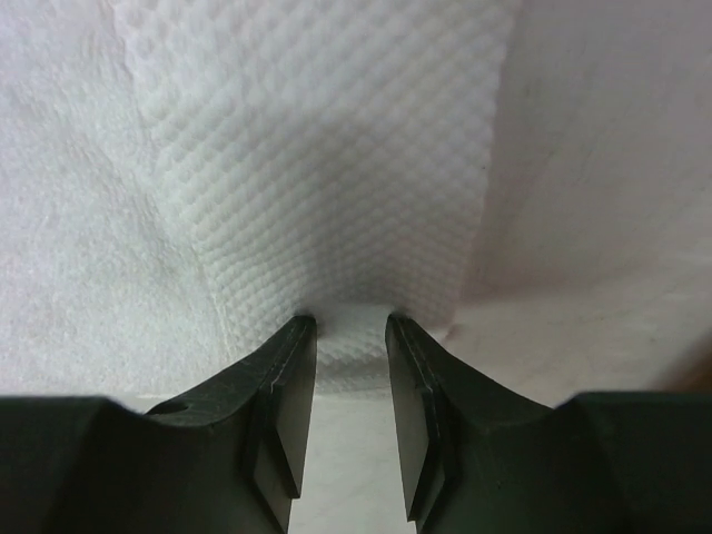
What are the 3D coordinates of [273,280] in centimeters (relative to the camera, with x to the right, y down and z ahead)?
(-2.4, 0.5, 13.2)

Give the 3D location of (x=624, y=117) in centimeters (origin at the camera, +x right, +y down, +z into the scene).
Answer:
(6.6, -3.6, 10.6)

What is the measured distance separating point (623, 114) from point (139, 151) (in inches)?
4.68

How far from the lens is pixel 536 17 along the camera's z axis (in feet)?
0.298

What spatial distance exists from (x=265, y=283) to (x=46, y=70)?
7.3 centimetres

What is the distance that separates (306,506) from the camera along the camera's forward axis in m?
0.287

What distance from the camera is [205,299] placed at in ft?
0.466

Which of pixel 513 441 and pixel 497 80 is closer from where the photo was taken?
pixel 513 441

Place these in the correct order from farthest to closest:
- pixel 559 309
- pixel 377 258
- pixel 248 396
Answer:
1. pixel 559 309
2. pixel 377 258
3. pixel 248 396

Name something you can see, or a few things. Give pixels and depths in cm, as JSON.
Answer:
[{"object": "waffle-textured cloth", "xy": [335, 167], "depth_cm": 10.8}]

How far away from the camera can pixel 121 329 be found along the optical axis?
157 mm

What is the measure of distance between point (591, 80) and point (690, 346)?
0.416 feet

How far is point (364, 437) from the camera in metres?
0.219

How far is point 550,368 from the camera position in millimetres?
179

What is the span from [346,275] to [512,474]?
8.9 centimetres

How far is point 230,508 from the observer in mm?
62

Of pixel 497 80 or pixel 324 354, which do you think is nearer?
pixel 497 80

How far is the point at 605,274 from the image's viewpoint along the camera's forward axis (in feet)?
0.465
